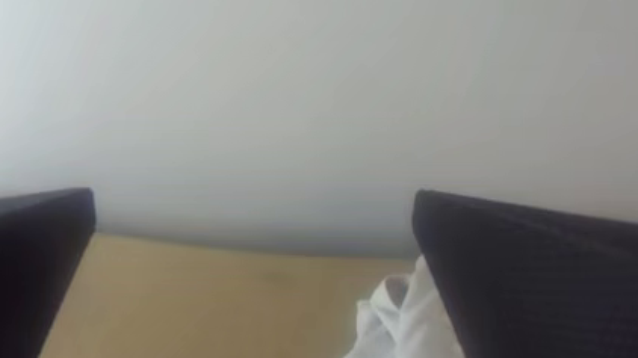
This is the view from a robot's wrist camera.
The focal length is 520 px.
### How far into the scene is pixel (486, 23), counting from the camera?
Looks like 22.3in.

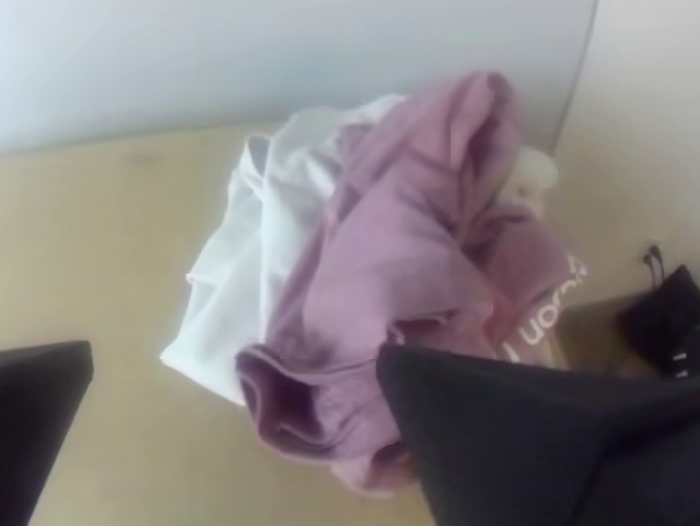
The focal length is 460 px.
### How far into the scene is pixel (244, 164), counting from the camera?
Looks like 13.4in.

